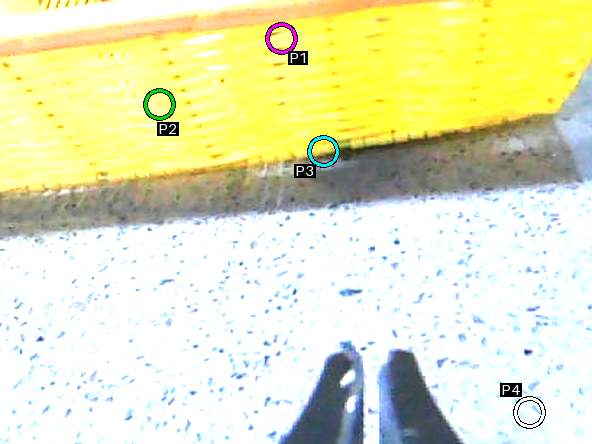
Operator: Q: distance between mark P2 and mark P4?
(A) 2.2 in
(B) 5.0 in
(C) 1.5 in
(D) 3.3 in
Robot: B
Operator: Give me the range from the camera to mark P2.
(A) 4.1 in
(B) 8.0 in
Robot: B
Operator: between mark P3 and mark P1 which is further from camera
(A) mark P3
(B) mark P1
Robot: A
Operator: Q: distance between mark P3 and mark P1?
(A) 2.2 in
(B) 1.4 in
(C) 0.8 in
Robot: A
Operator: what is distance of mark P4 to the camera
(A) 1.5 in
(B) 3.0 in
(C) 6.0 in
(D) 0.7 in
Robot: C
